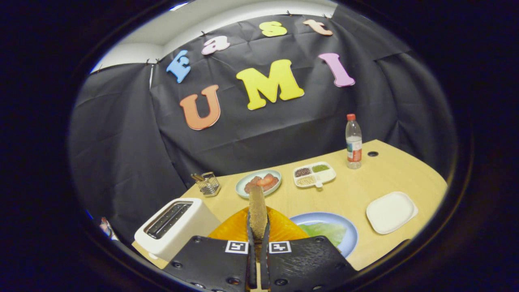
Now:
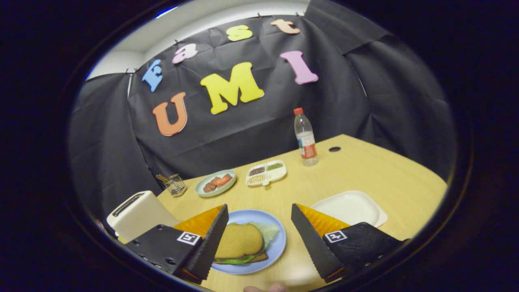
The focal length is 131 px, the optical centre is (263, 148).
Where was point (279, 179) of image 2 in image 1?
[330, 181]
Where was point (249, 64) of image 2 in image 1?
[288, 61]
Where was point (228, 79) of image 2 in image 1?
[266, 75]
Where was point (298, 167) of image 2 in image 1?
[344, 169]
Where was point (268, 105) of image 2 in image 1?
[308, 105]
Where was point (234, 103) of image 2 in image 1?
[273, 100]
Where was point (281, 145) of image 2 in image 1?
[319, 146]
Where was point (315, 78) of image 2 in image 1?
[352, 82]
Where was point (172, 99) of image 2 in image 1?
[202, 92]
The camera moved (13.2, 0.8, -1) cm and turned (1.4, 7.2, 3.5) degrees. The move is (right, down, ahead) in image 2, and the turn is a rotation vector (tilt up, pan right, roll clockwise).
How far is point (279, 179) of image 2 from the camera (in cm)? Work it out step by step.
Match in image 1: (330, 181)
Lens distortion: too large to triangulate
Depth ≈ 42.9 cm
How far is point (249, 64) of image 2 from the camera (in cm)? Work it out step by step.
Match in image 1: (288, 61)
Lens distortion: too large to triangulate
Depth ≈ 69.1 cm
